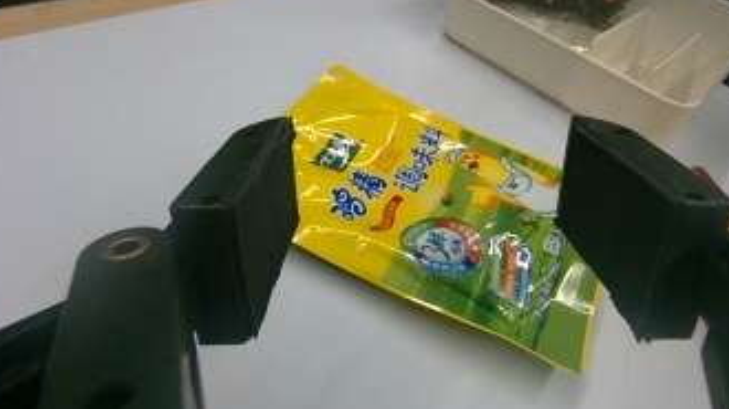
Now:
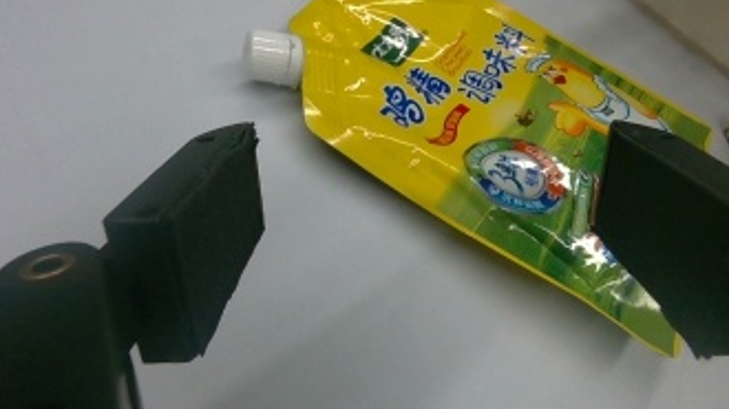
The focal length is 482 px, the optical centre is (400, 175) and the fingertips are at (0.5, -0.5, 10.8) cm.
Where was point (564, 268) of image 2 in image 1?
[488, 315]
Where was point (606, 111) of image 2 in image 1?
[512, 186]
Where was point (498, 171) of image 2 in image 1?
[428, 245]
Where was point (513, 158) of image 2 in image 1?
[440, 233]
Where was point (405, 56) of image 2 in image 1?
[347, 162]
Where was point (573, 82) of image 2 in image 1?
[484, 166]
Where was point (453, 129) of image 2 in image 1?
[391, 216]
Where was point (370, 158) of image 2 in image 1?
[325, 248]
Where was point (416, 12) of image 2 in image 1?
[352, 125]
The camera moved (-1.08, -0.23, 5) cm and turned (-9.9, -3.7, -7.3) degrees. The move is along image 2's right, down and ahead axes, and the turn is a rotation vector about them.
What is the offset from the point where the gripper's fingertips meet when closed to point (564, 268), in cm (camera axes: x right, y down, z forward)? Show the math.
Match in image 1: (488, 315)
Lens distortion: small
Without the rotation = (488, 315) rotated by (9.9, 3.7, 7.3) degrees = (504, 241)
Disparity in x = 504 - 564 = -60 px
Pixels from centre = 504 - 400 = 104 px
Depth = (focal length * move right - pixels from centre * move ahead) / disparity = (482 * (-1.08) - 104 * 5) / (-60) = (-520.56 - 520) / (-60) = -1040.56 / (-60) = 17.3 cm
Right of the camera = (x - centre x) * depth / focal length = (564 - 400) * 17.3 / 482 = 5.9 cm
Down from the camera = (y - centre y) * depth / focal length = (268 - 175) * 17.3 / 482 = 3.3 cm
From the fingertips = (right, down, depth) - fingertips = (5.9, 3.3, 17.3) - (0.5, -0.5, 10.8) = (5.4, 3.8, 6.5) cm
Between the fingers? no
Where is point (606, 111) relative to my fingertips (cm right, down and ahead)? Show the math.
Match in image 1: (512, 186)
Lens distortion: small
Without the rotation = (512, 186) rotated by (9.9, 3.7, 7.3) degrees = (549, 118)
Disparity in x = 549 - 606 = -57 px
Pixels from centre = 549 - 400 = 149 px
Depth = (focal length * move right - pixels from centre * move ahead) / disparity = (482 * (-1.08) - 149 * 5) / (-57) = (-520.56 - 745) / (-57) = -1265.56 / (-57) = 22.2 cm
Right of the camera = (x - centre x) * depth / focal length = (606 - 400) * 22.2 / 482 = 9.5 cm
Down from the camera = (y - centre y) * depth / focal length = (111 - 175) * 22.2 / 482 = -2.9 cm
From the fingertips = (right, down, depth) - fingertips = (9.5, -2.9, 22.2) - (0.5, -0.5, 10.8) = (9.0, -2.4, 11.4) cm
Between the fingers? no
